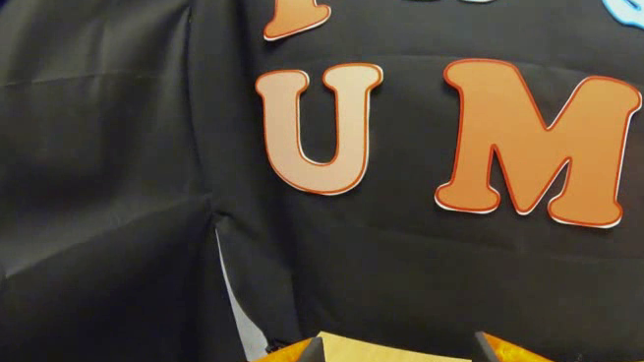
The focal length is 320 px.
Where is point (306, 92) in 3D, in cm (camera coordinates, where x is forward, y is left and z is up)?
(67.2, 4.1, 21.9)

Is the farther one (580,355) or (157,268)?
(157,268)

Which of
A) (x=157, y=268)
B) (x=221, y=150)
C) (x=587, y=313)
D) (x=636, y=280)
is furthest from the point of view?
(x=221, y=150)

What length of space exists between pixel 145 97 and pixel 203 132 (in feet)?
0.698

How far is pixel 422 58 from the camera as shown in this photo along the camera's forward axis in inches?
20.45

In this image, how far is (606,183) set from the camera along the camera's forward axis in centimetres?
37.6

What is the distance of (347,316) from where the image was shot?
2.454ft

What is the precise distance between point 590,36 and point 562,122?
0.204 meters

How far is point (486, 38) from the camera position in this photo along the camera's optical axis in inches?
17.80

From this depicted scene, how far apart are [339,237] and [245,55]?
585mm

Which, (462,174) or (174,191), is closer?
(462,174)

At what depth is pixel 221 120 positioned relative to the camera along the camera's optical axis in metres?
0.832

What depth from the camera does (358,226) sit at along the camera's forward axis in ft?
2.163

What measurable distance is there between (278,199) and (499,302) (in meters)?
0.600

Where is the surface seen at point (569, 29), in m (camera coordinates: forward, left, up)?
(0.365, -0.407, 0.329)

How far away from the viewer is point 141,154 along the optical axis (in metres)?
0.691

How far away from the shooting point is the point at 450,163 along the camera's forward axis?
0.529 meters

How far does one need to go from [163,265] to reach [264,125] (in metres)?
0.478

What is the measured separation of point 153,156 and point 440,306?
0.794 metres

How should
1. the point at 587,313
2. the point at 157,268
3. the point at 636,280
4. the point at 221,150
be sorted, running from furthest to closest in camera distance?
the point at 221,150 > the point at 157,268 > the point at 587,313 > the point at 636,280

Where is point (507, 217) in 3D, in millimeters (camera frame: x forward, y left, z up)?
(485, -328, -71)

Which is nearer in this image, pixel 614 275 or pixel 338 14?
pixel 614 275

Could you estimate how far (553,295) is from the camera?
17.58 inches
